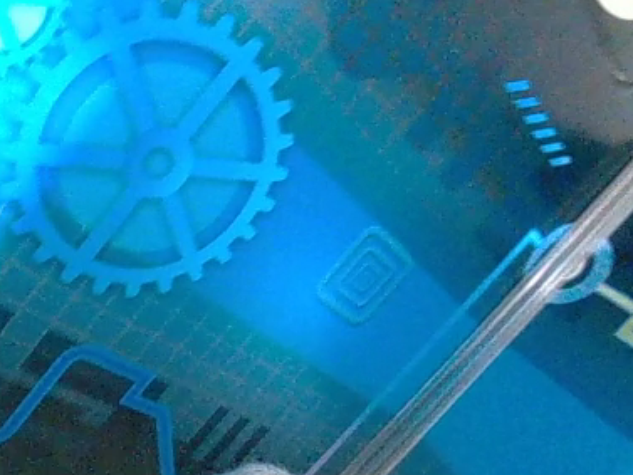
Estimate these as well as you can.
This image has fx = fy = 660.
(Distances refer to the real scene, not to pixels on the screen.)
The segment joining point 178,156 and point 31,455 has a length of 37.1cm.
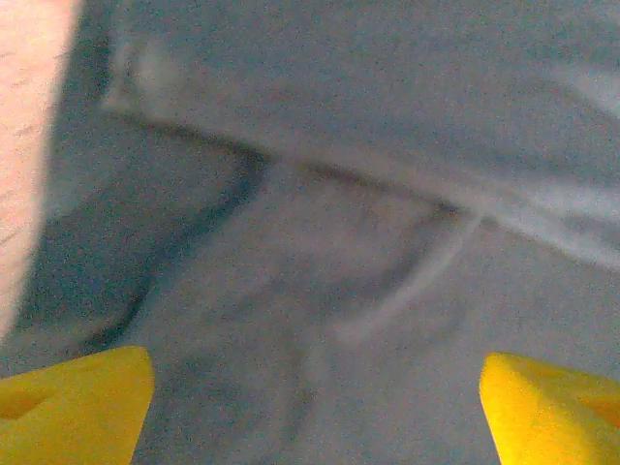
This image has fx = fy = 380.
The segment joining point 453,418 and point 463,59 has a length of 15.8cm.
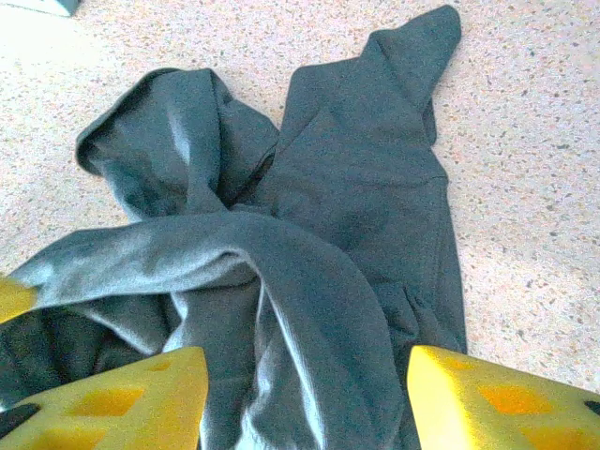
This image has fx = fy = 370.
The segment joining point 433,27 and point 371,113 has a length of 8.4cm.
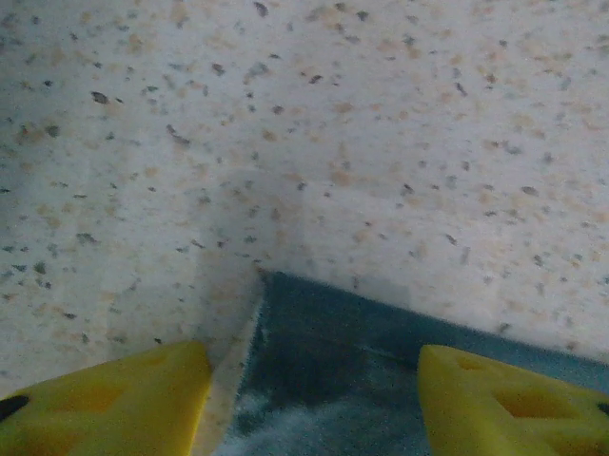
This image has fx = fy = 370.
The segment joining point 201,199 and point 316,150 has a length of 3.1cm.
